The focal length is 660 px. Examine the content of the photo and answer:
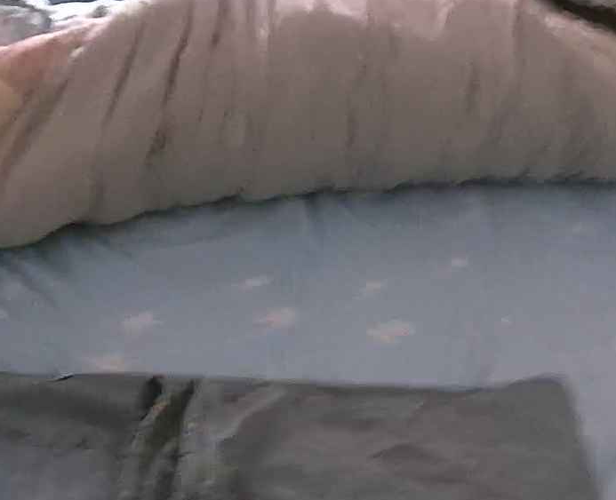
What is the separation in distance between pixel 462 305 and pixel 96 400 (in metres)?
0.333

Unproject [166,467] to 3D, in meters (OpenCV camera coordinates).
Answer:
(-0.090, 0.135, 0.394)

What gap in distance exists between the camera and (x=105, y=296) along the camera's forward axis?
0.576m

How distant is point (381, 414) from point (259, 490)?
112mm

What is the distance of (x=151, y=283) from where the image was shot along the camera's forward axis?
23.26 inches

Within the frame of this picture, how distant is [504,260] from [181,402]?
0.367m

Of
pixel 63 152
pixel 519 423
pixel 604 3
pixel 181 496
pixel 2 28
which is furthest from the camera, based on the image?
pixel 604 3

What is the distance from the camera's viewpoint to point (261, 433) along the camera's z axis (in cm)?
43.5

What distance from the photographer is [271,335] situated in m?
0.550

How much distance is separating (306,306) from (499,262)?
0.685ft

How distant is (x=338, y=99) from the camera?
2.086 ft

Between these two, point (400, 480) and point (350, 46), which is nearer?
point (400, 480)

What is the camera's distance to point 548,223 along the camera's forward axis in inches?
27.98

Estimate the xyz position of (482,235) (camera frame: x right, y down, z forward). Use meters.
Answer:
(0.181, -0.019, 0.680)

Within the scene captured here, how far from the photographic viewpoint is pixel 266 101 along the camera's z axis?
0.620 m

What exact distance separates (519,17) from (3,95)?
21.23 inches

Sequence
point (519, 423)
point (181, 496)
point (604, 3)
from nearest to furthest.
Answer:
point (181, 496), point (519, 423), point (604, 3)

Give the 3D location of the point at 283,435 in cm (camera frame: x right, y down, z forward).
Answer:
(-1.7, 12.6, 43.8)

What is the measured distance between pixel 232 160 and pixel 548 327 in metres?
0.335

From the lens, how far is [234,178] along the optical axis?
0.650 m

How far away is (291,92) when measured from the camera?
625 millimetres

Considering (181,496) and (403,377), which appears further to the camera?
(403,377)

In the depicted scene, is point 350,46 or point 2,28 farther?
point 2,28
